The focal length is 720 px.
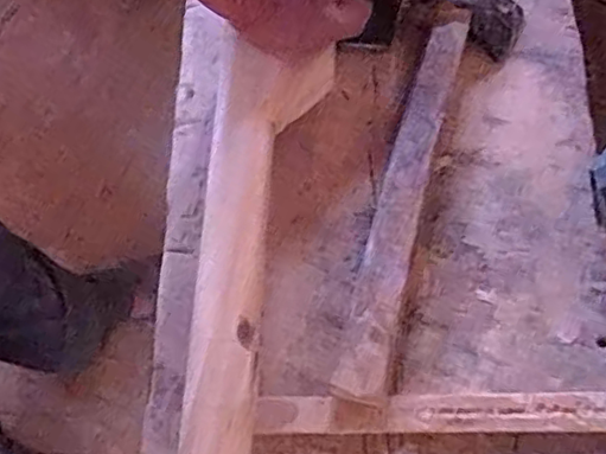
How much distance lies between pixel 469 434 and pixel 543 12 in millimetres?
332

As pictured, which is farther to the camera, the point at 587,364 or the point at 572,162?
the point at 572,162

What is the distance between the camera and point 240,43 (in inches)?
20.09

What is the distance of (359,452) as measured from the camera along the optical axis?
0.436m

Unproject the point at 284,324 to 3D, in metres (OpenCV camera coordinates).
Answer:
(-0.012, 0.064, 0.479)

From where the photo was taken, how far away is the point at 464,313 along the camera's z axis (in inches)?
18.49

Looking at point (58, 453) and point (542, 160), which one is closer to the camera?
point (542, 160)

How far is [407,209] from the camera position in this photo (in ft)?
1.525

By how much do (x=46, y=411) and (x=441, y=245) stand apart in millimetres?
908

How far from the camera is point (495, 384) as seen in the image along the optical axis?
0.448m

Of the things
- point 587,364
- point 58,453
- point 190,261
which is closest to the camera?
point 587,364

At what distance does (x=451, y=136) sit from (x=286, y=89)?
12.4cm

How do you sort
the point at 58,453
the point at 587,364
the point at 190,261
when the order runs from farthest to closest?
the point at 58,453 > the point at 190,261 > the point at 587,364

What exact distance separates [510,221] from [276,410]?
20.1cm

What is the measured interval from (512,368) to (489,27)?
0.256 meters

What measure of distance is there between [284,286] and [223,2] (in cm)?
19.6

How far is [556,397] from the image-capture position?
0.435 meters

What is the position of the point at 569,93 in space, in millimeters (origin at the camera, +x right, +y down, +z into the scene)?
(197, -99, 528)

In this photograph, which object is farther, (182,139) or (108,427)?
(108,427)

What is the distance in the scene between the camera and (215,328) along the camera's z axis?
0.425 meters

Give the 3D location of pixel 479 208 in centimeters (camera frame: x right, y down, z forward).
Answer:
(12.2, -1.3, 49.9)

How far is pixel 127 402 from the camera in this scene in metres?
1.155

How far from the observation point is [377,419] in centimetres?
44.0
